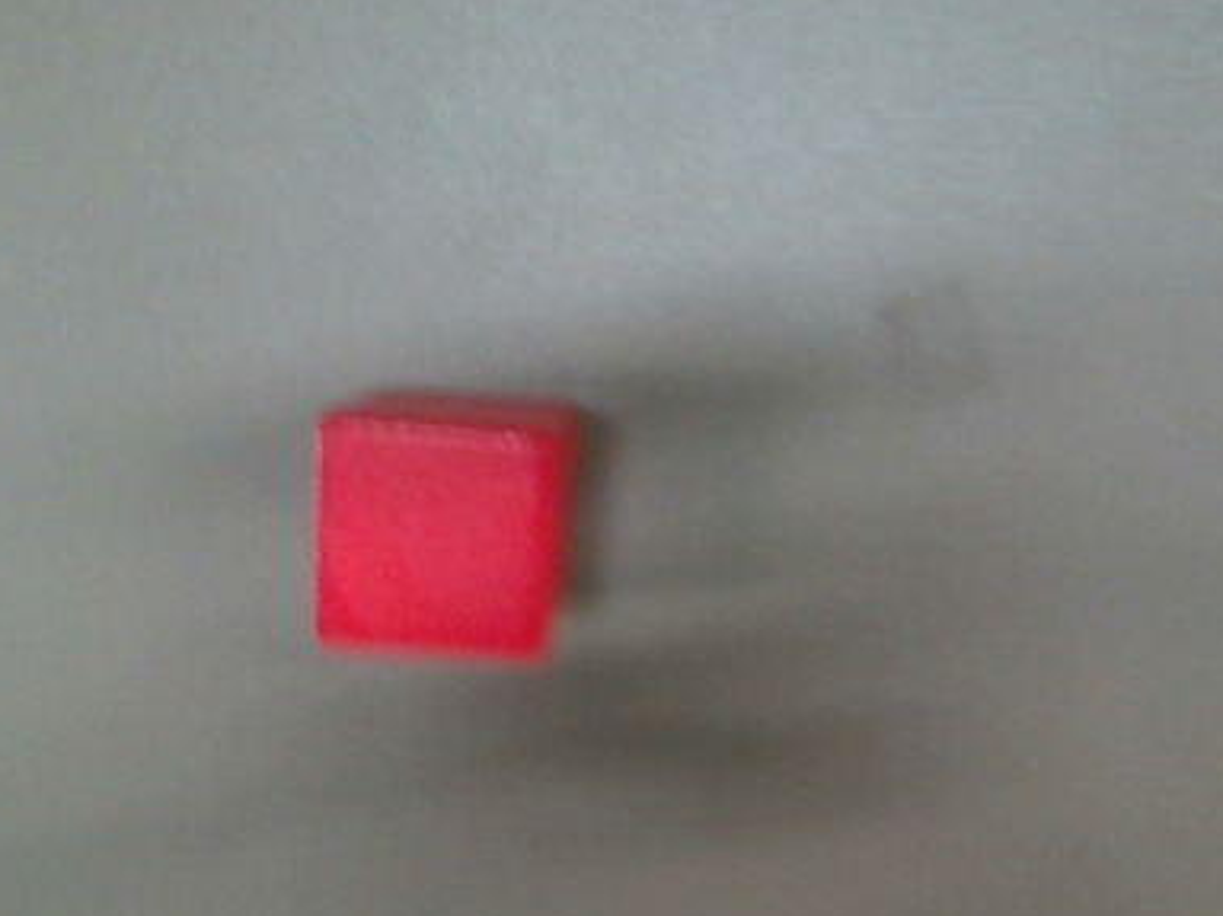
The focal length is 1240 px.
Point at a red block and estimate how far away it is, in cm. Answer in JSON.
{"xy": [442, 493], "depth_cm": 25.7}
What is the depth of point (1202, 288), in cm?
29.7
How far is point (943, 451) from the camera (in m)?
0.306
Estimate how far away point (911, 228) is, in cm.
29.3
